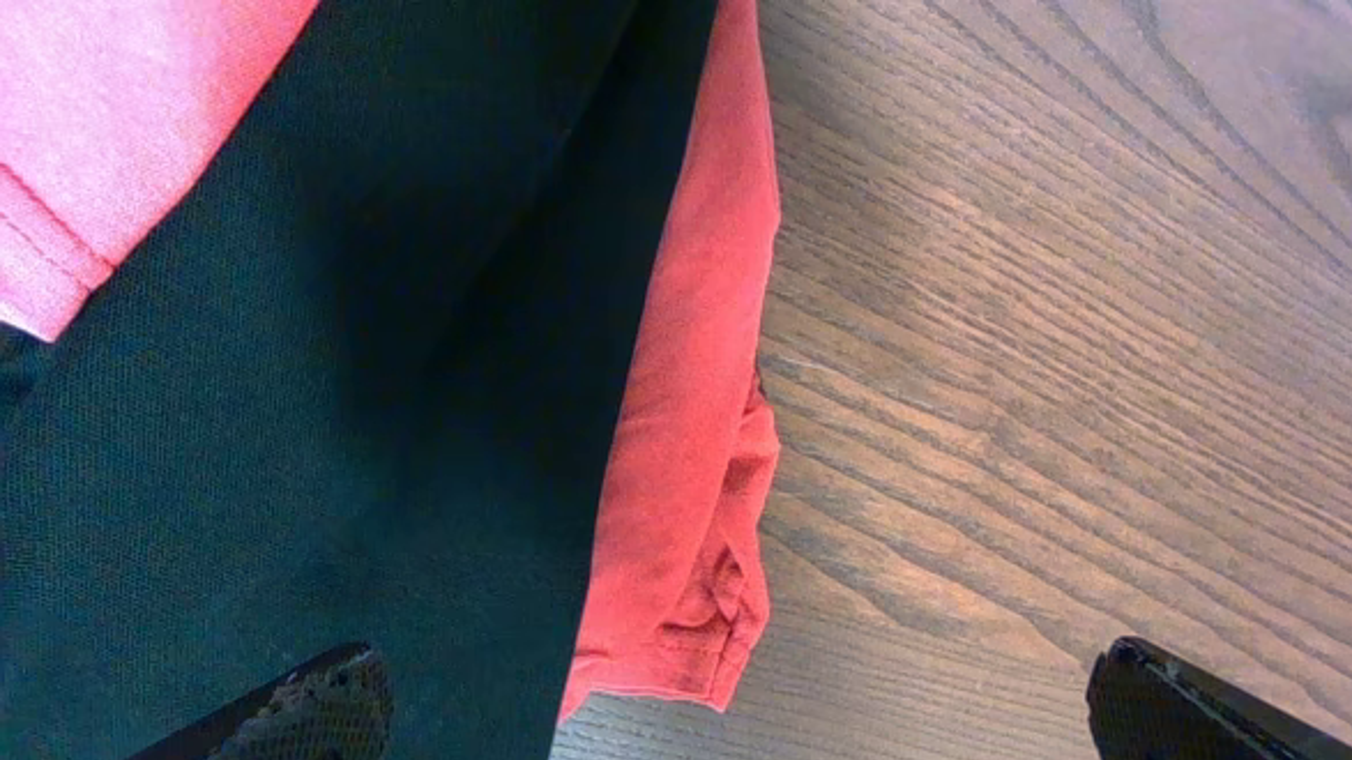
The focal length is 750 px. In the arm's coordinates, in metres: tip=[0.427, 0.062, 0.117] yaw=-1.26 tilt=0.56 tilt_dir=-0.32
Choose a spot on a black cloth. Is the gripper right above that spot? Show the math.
Black cloth: at (309, 427)
Spot straight below the gripper: (595, 539)
Offset right in the image ≈ -0.064 m
Offset up in the image ≈ 0.029 m
Image right, in the arm's axes = (cos(yaw), sin(yaw)) = (cos(-1.26), sin(-1.26)) = (0.306, -0.952)
Image up, in the arm's axes = (-sin(yaw), cos(yaw)) = (0.952, 0.306)
Move = offset right × image right + offset up × image up = -0.064 × (0.306, -0.952) + 0.029 × (0.952, 0.306) = (0.008, 0.070) m
Target = tip + move = (0.427, 0.062) + (0.008, 0.070) = (0.435, 0.132) m
Distance to move = √(0.008² + 0.070²) = 0.070 m
Lined up (within 0.02 m)? 0.070 ≥ 0.02, so no
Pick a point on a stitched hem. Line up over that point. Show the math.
Stitched hem: at (54, 268)
Spot straight below the gripper: (595, 539)
Offset right in the image ≈ -0.105 m
Offset up in the image ≈ 0.059 m
Image right, in the arm's axes = (cos(yaw), sin(yaw)) = (cos(-1.26), sin(-1.26)) = (0.306, -0.952)
Image up, in the arm's axes = (-sin(yaw), cos(yaw)) = (0.952, 0.306)
Move = offset right × image right + offset up × image up = -0.105 × (0.306, -0.952) + 0.059 × (0.952, 0.306) = (0.024, 0.118) m
Target = tip + move = (0.427, 0.062) + (0.024, 0.118) = (0.451, 0.180) m
Distance to move = √(0.024² + 0.118²) = 0.120 m
Already lined up (within 0.02 m)? 0.120 ≥ 0.02, so no
